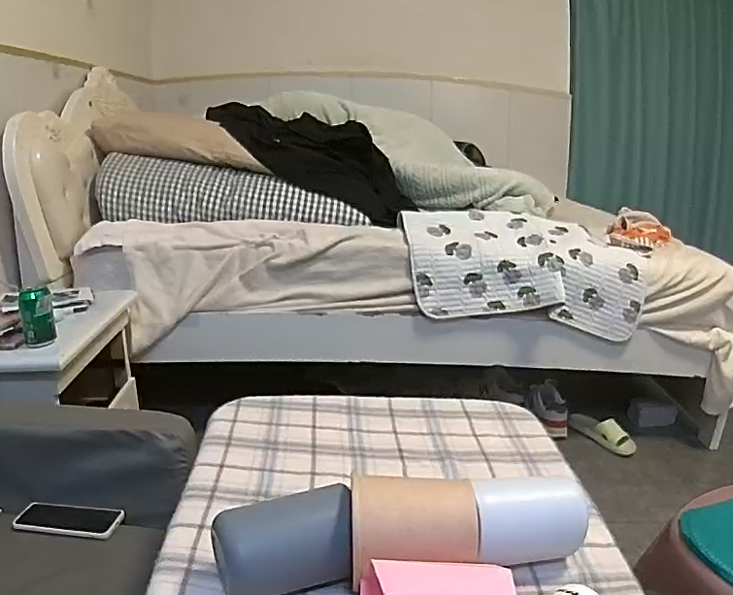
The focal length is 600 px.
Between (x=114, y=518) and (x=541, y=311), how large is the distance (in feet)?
3.87

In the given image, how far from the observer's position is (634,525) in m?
1.32

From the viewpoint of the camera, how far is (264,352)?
152.4 cm

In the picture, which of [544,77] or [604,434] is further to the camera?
[544,77]

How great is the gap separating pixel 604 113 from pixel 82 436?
119.57 inches

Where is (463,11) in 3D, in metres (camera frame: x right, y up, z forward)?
(0.513, 1.480, 2.774)

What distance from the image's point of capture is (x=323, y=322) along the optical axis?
1518 mm

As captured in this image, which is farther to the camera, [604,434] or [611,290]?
[604,434]

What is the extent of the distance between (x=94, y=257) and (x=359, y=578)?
1.35 m

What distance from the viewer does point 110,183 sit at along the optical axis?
5.446ft

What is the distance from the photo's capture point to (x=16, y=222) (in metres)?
1.37

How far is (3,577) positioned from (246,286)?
0.99m

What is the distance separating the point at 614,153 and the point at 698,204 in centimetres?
62.7

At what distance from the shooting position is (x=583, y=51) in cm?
287.7

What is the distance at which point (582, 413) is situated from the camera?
1.82m

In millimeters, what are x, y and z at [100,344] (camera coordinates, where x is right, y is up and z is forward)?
(-556, -80, 1172)

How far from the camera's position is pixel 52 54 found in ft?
5.40

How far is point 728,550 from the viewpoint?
20.57 inches

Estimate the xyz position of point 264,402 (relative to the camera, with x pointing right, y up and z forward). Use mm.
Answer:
(-125, -127, 716)

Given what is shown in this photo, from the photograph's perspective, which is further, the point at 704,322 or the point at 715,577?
the point at 704,322

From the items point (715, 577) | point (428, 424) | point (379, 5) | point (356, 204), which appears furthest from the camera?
point (379, 5)

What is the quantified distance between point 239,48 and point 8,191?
1.72 meters

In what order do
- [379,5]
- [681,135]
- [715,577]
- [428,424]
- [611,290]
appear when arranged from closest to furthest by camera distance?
[715,577] < [428,424] < [611,290] < [379,5] < [681,135]
